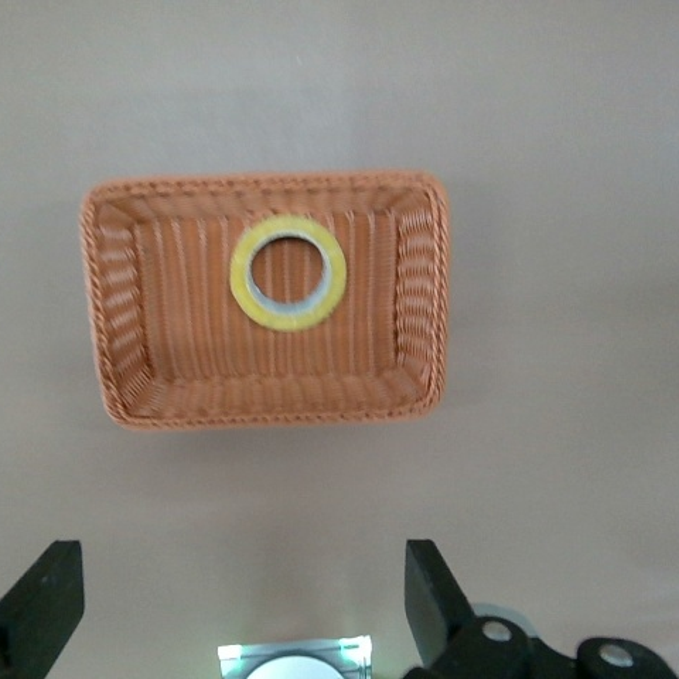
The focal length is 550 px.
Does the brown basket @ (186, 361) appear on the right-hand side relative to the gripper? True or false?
False
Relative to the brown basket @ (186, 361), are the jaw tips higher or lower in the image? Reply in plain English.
The jaw tips are lower in the image.
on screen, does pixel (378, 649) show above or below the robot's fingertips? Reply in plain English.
In the photo, pixel (378, 649) is below the robot's fingertips.
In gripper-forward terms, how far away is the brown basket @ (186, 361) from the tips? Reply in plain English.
Only counting the approach direction, the brown basket @ (186, 361) is forward of the fingertip plane by 43.4 centimetres.
